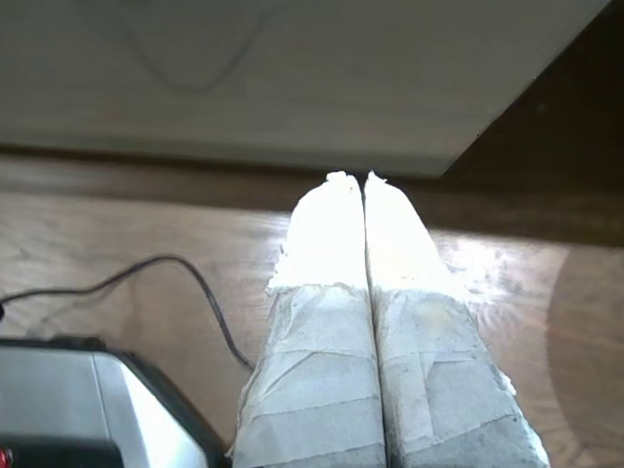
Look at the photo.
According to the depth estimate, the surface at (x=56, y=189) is 92.1 cm from the camera.
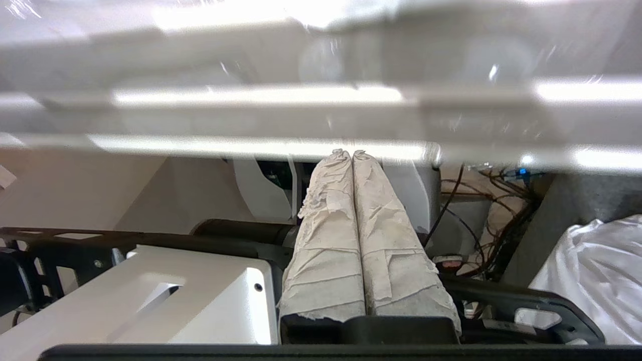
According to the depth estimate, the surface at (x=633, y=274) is 56.0 cm from the camera.
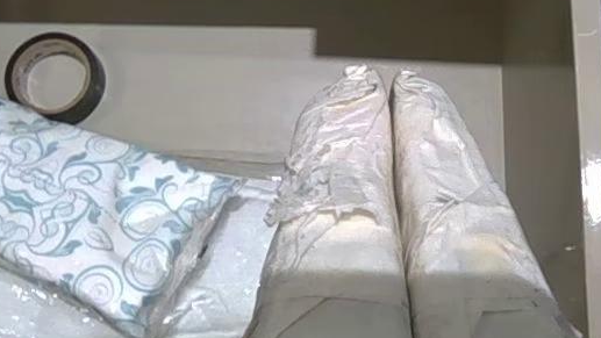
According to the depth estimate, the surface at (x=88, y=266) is 40.2 cm from the camera.
